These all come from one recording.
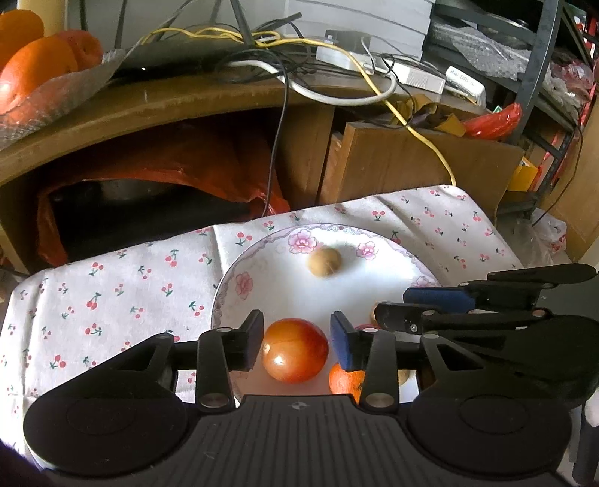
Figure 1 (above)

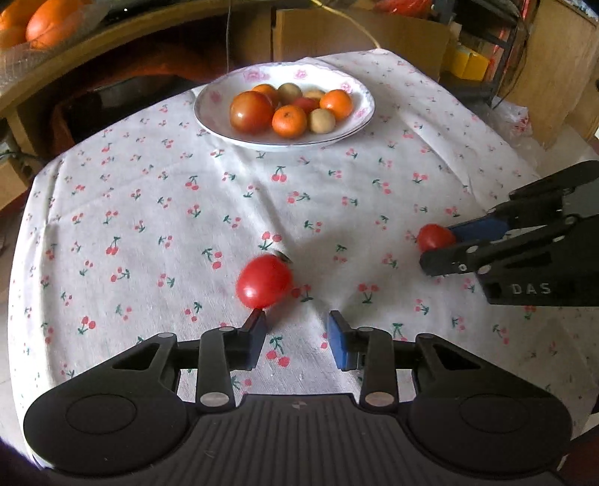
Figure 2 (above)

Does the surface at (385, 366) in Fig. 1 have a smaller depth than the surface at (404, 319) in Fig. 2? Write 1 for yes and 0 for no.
1
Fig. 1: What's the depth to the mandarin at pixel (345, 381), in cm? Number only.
16
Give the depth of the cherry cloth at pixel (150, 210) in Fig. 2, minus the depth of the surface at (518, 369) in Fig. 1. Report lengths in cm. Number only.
15
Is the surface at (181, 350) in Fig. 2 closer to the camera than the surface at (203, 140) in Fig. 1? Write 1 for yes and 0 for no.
1
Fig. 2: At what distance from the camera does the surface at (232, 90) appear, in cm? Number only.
28
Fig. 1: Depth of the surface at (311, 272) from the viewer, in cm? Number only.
24
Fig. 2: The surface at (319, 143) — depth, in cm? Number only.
21
